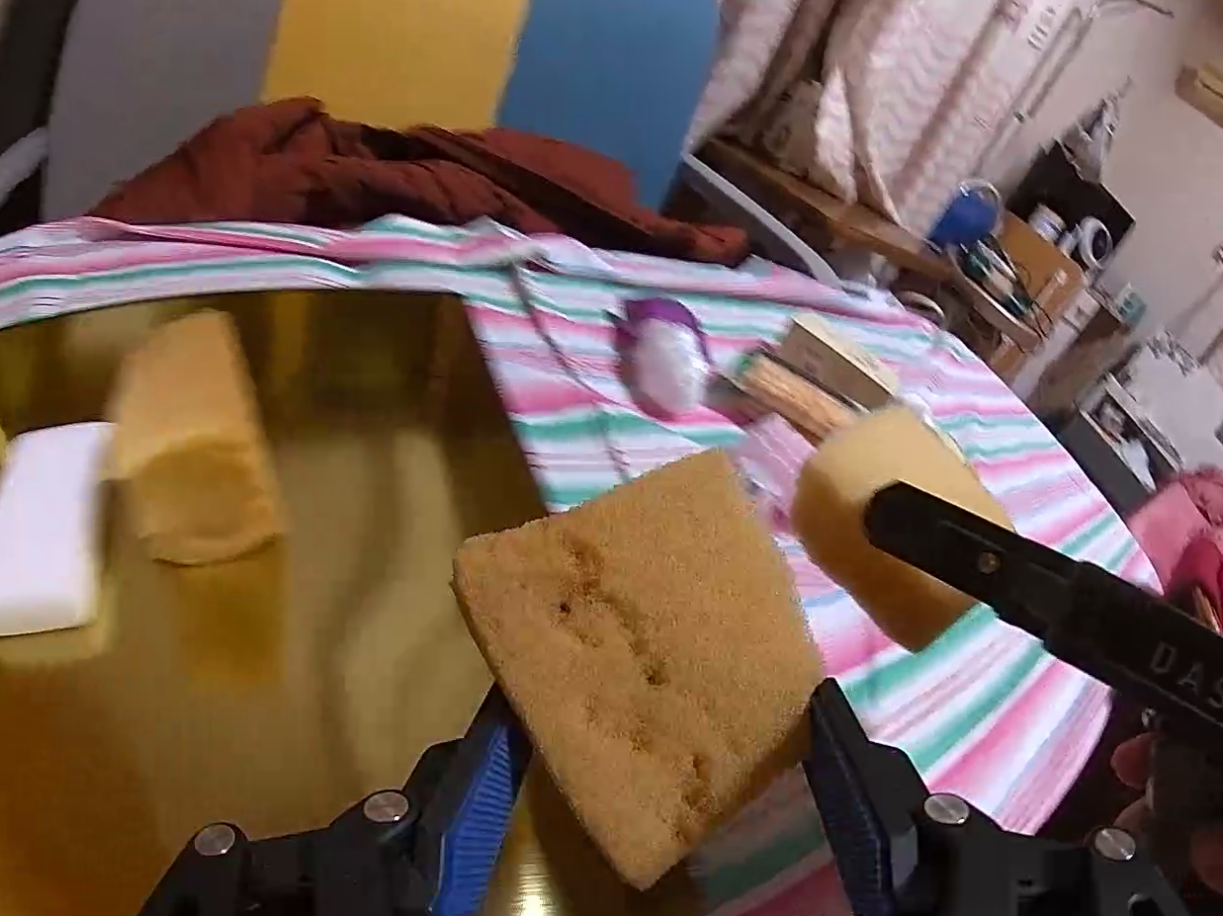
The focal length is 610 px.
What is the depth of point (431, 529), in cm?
23.5
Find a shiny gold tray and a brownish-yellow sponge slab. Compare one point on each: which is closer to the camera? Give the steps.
Shiny gold tray: pixel (262, 691), depth ≈ 16.4 cm
Brownish-yellow sponge slab: pixel (641, 628), depth ≈ 11.1 cm
Depths: 11.1 < 16.4
Closer to the camera: brownish-yellow sponge slab
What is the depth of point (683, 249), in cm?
61.1
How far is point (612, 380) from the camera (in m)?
0.363
